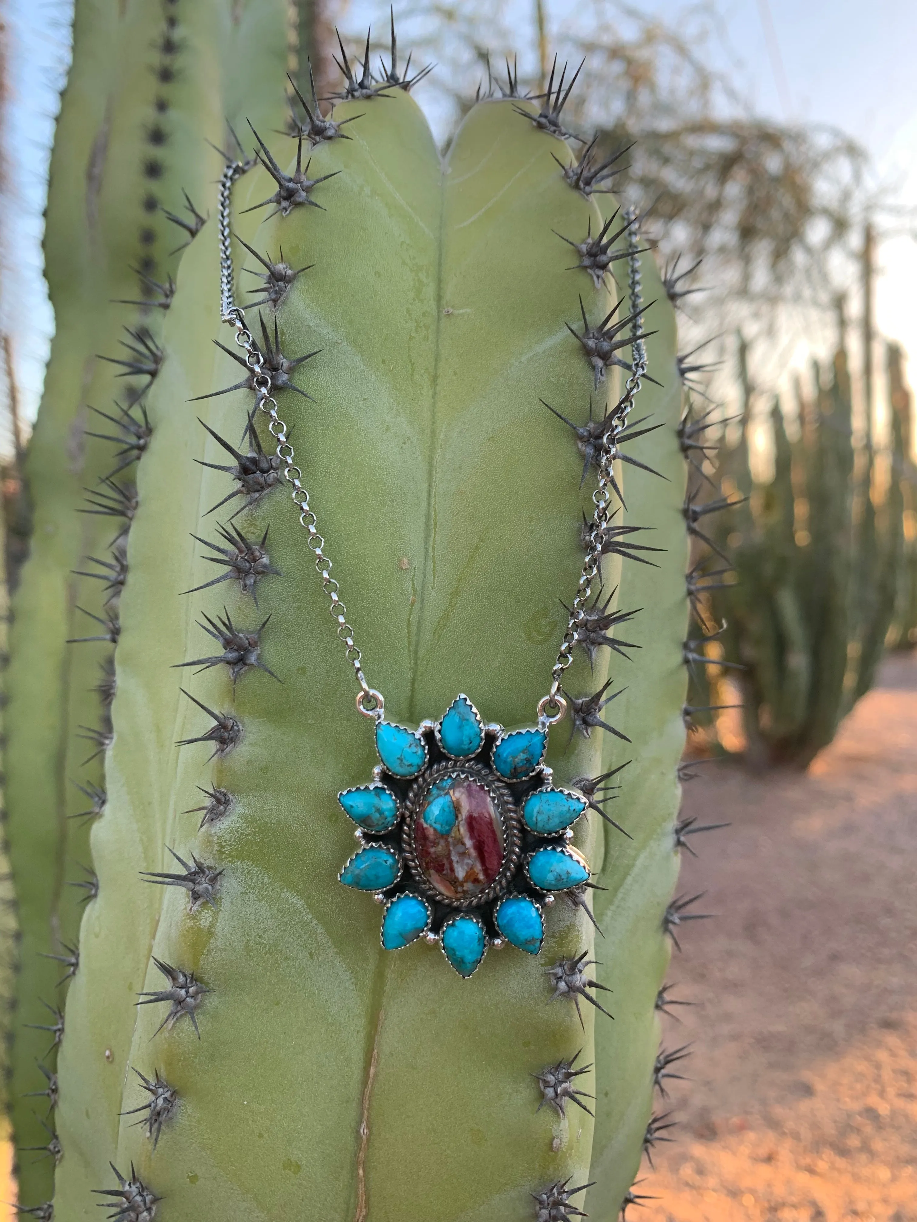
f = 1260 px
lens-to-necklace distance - 250mm
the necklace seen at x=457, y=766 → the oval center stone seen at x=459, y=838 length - 14mm
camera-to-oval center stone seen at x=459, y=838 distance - 245mm
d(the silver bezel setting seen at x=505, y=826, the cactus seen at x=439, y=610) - 45mm
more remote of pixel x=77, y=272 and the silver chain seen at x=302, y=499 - Pixel x=77, y=272
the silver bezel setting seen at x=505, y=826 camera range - 251mm
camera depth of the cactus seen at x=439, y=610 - 254mm
